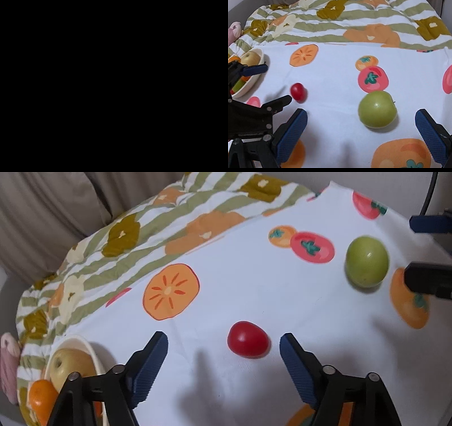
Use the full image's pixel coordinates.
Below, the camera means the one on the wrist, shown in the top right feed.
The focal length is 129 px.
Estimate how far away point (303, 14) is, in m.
0.894
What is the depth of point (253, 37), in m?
0.807
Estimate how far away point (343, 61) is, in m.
0.283
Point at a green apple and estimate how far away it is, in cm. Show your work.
Position in the image: (377, 109)
Endpoints: (369, 92), (383, 127)
Span in the image = sqrt((383 - 369)^2 + (127 - 92)^2) = 38 px
True span: about 5.1 cm
Depth = focal length * true span / span in the image = 129 * 5.1 / 38 = 17.3 cm
